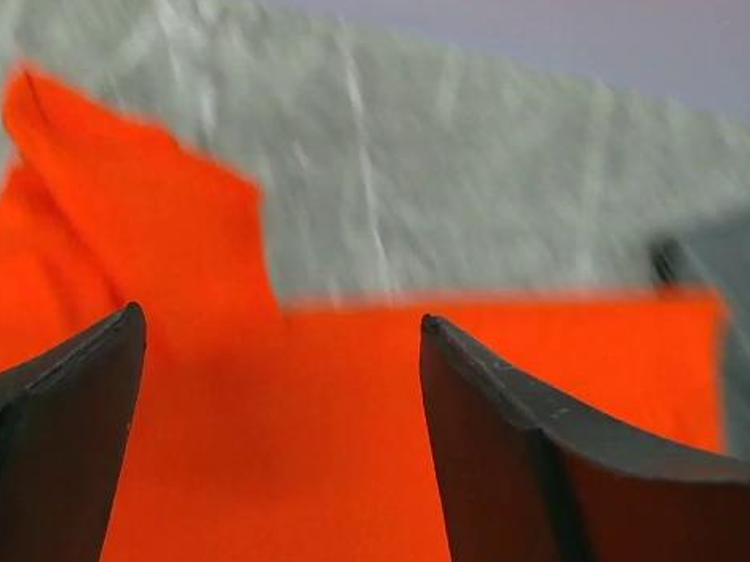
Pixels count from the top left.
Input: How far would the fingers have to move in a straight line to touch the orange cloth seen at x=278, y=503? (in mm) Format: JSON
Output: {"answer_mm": 228}
